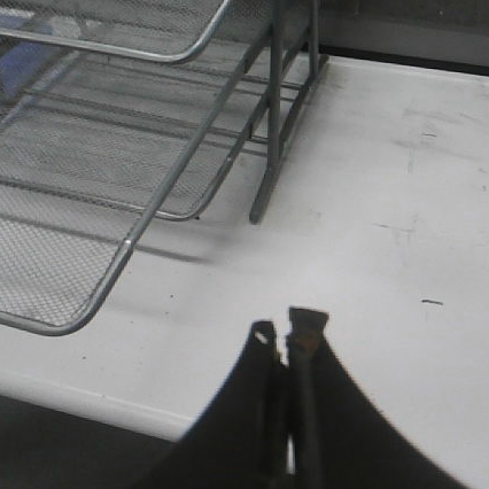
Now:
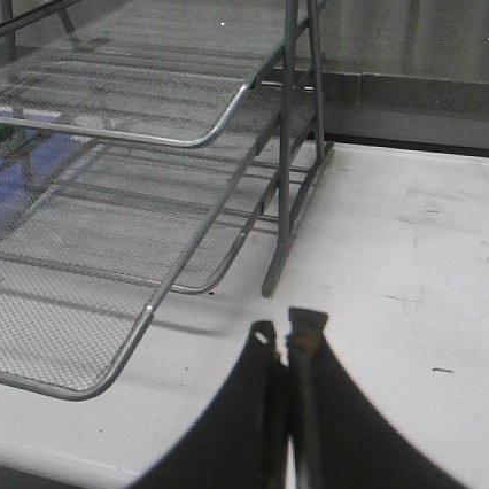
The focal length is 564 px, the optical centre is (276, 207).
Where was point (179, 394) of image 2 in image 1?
[164, 322]
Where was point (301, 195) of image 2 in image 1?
[292, 114]
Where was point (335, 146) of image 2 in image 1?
[330, 60]
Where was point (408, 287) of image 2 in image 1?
[400, 215]
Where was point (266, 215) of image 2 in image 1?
[256, 136]
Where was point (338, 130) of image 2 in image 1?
[334, 41]
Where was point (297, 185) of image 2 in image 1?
[289, 103]
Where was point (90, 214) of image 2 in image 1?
[66, 129]
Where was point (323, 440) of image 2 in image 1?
on the gripper
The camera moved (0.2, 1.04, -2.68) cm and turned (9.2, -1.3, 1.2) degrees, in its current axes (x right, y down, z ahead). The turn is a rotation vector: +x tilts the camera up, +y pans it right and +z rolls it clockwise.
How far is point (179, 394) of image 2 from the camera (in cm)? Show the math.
Same point in image 1: (164, 322)
Lens distortion: small
Corrected for the turn = (164, 322) rotated by (-9.2, 1.3, -1.2) degrees = (176, 422)
Parallax in y = 422 - 394 = 28 px
Pixels from centre = 422 - 207 = 215 px
Depth = (focal length · move down - pixels from centre · move ahead) / parallax = (564 · 1.04 - 215 · (-2.68)) / 28 = (586.56 - (-576.2)) / 28 = 1162.76 / 28 = 41.5 cm
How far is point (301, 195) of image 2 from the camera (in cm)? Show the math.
Same point in image 1: (292, 114)
Lens distortion: small
Corrected for the turn = (292, 114) rotated by (-9.2, 1.3, -1.2) degrees = (304, 205)
Parallax in y = 205 - 195 = 10 px
Pixels from centre = 205 - 207 = -2 px
Depth = (focal length · move down - pixels from centre · move ahead) / parallax = (564 · 1.04 - (-2) · (-2.68)) / 10 = (586.56 - 5.36) / 10 = 581.2 / 10 = 58.1 cm
